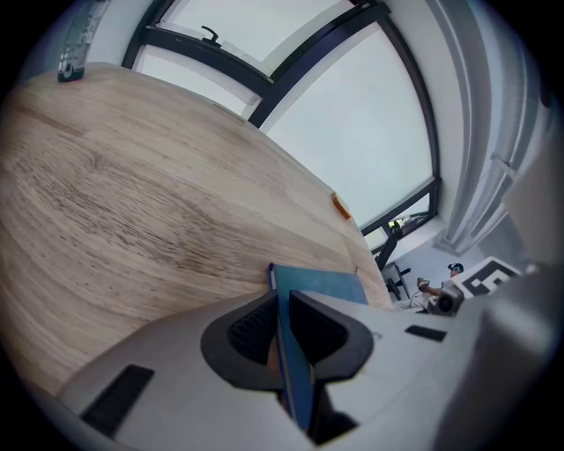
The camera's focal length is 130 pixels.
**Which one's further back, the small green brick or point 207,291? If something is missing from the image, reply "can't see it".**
can't see it

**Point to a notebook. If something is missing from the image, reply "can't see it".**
318,287

